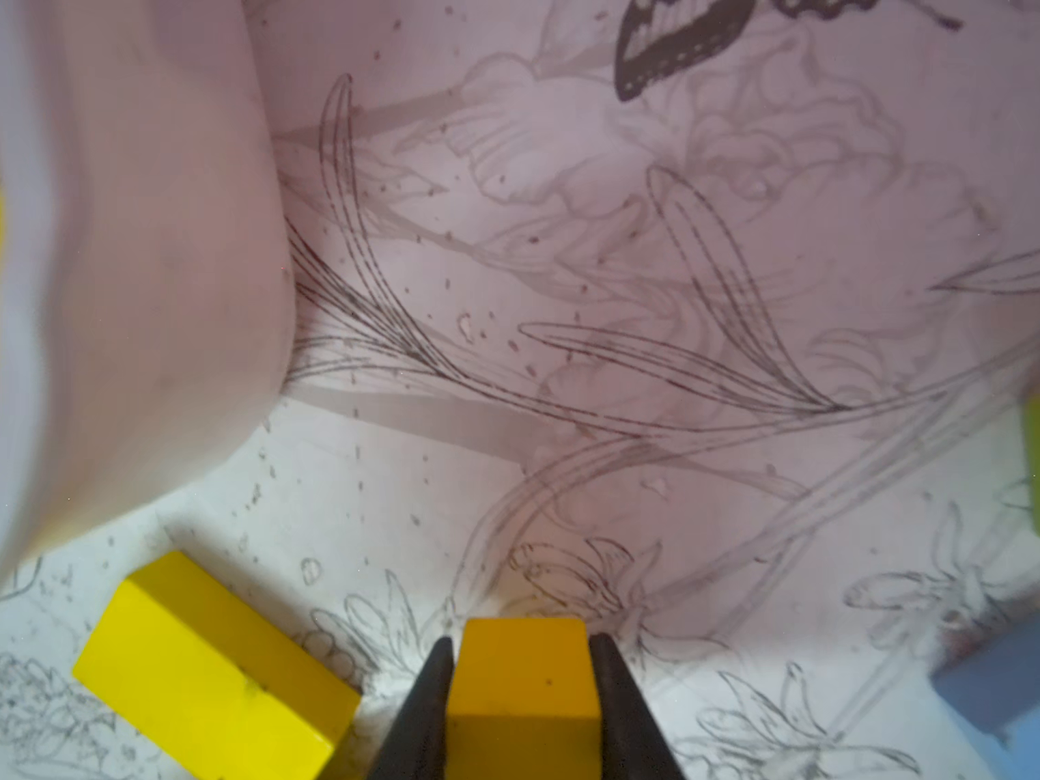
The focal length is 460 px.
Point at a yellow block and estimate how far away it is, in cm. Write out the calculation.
Pixel: (188, 664)
Edges: (110, 602), (320, 771)
Size in pixels = √((320 − 110)² + (771 − 602)²) = 270 px
Physical size ≈ 6.0 cm
Depth = focal length × physical size ÷ size in pixels = 460 × 6.0 ÷ 270 = 10.2 cm
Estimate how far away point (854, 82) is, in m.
0.094
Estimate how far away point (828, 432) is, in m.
0.101
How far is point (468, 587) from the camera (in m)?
0.113
